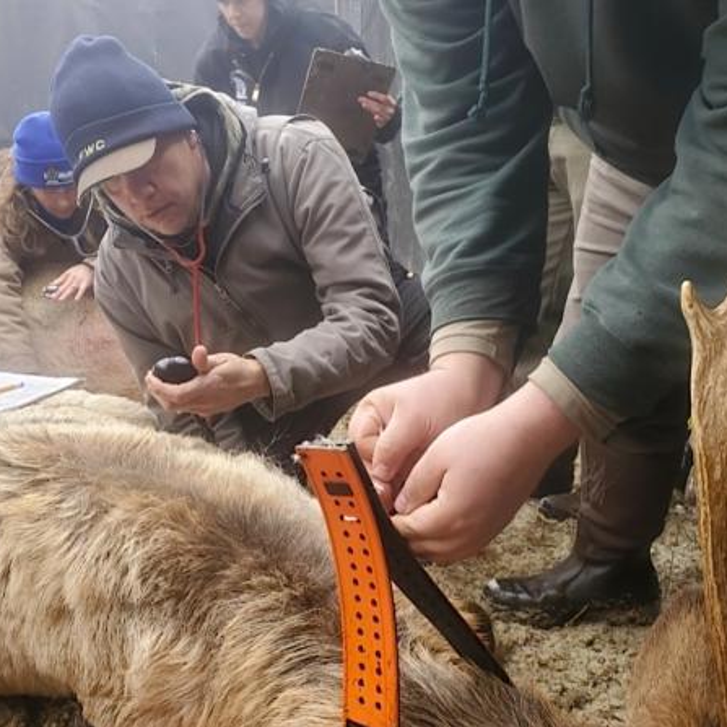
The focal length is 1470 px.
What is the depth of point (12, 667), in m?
1.723
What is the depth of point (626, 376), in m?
1.367
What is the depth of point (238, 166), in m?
2.202
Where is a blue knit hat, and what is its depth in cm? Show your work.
Position in the image: (109, 109)
Edge pixels: (87, 36), (129, 169)
Apparent size = sqrt((129 - 87)^2 + (169 - 36)^2) = 139 px
True size ≈ 19.9 cm
Depth = focal length * true size / apparent size = 1470 * 19.9 / 139 = 210.5 cm
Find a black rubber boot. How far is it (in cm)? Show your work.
Position in the image: (579, 589)
Edge pixels: (488, 597), (657, 583)
Apparent size = sqrt((657 - 488)^2 + (597 - 583)^2) = 170 px
True size ≈ 23.4 cm
Depth = focal length * true size / apparent size = 1470 * 23.4 / 170 = 202.3 cm
